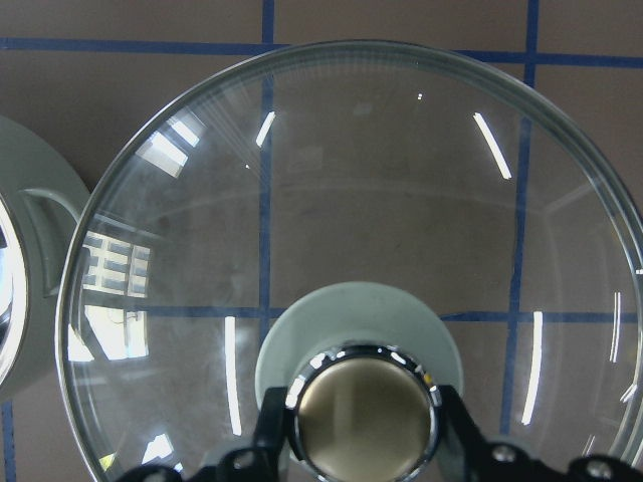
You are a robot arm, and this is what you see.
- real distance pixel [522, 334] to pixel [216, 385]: 303 mm
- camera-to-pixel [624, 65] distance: 422 mm
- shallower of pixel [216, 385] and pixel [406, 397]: pixel [406, 397]
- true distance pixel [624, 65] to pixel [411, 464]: 443 mm
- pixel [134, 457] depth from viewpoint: 202 mm
